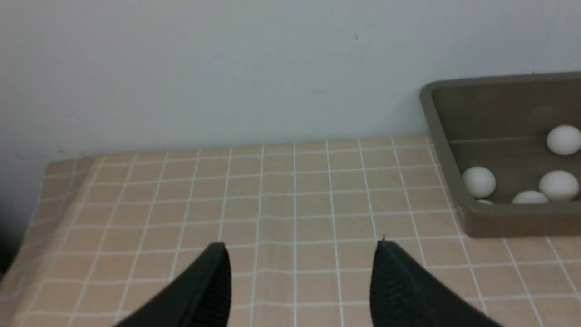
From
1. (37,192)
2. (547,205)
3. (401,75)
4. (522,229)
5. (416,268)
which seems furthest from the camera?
(37,192)

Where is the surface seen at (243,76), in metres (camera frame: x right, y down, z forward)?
(-0.064, -0.121, 0.537)

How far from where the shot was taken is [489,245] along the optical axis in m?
0.466

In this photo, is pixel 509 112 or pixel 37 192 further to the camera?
pixel 37 192

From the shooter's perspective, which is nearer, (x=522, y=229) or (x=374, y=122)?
(x=522, y=229)

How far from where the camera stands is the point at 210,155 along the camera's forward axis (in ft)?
1.973

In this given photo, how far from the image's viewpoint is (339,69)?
533 millimetres

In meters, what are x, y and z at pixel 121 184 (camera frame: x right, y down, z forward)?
(-0.236, 0.021, 0.569)

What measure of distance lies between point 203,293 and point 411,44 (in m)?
0.491

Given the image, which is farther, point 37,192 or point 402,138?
point 37,192

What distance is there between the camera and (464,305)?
8.3 cm

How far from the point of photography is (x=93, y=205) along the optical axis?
1.775ft

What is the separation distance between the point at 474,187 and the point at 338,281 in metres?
0.200

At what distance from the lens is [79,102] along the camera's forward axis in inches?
22.20

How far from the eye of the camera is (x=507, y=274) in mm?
437

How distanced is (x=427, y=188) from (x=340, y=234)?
13.7cm

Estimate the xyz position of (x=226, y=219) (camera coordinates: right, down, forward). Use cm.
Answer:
(-8.3, 6.4, 51.3)

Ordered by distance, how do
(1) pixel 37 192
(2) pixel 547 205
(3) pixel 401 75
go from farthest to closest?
(1) pixel 37 192 > (3) pixel 401 75 > (2) pixel 547 205

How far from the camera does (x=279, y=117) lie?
0.586m

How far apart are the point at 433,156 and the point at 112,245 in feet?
1.422

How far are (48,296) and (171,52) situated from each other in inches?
12.32

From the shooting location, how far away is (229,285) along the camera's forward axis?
0.113m

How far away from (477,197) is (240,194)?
0.977 feet
